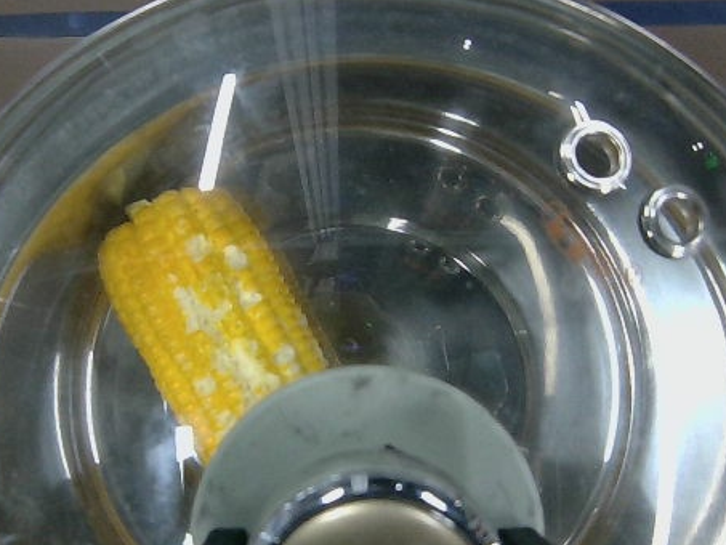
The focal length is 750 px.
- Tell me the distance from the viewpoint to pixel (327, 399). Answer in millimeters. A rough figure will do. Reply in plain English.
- About 147 mm from the camera.
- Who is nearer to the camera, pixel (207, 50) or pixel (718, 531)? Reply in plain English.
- It's pixel (207, 50).
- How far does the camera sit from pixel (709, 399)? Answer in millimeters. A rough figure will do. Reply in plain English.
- Maybe 221 mm.
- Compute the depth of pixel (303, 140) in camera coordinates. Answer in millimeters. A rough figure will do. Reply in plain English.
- It's about 238 mm away.
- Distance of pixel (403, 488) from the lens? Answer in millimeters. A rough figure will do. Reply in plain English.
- Maybe 125 mm.
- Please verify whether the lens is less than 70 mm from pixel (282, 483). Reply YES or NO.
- NO
